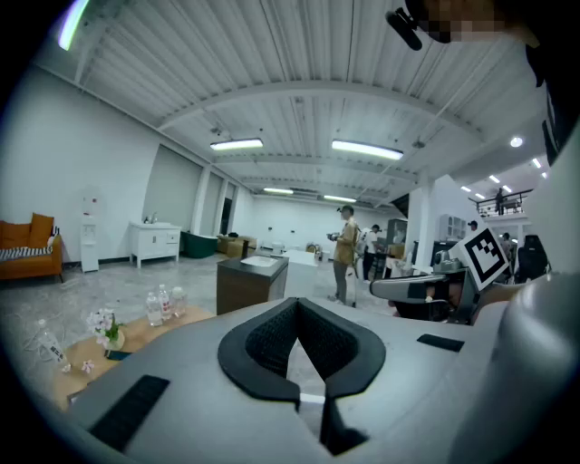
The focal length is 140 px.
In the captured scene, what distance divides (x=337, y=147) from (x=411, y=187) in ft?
9.450

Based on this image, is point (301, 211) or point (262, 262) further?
point (301, 211)

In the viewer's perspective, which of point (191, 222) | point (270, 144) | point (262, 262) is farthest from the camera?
point (191, 222)

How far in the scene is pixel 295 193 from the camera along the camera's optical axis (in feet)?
17.211

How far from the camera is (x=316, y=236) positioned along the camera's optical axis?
17.435 feet

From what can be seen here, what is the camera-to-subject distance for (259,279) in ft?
3.169

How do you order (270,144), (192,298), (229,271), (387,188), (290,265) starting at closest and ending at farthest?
(229,271) < (192,298) < (290,265) < (270,144) < (387,188)

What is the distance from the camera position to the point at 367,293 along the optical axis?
2683 millimetres

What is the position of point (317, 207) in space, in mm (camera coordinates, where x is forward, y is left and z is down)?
(5335, -993, -911)

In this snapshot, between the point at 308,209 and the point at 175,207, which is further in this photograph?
the point at 308,209

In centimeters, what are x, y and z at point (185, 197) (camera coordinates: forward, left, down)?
(310.5, 292.3, -89.5)

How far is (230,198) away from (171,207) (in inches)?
97.90

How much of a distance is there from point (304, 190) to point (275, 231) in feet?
6.558

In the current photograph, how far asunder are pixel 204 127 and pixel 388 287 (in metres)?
3.511

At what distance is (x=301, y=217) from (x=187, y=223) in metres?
3.953

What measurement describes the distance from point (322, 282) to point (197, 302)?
8.341 feet

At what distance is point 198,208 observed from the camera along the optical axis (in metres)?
3.499

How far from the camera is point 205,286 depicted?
1.909 meters

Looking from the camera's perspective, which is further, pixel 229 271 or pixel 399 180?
pixel 399 180

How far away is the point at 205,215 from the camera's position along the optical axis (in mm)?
3948

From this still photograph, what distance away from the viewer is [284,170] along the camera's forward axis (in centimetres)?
409.2

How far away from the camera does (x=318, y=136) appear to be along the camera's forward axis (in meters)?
2.269

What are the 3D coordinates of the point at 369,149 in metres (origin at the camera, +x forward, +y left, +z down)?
(1.820, -1.216, -1.272)
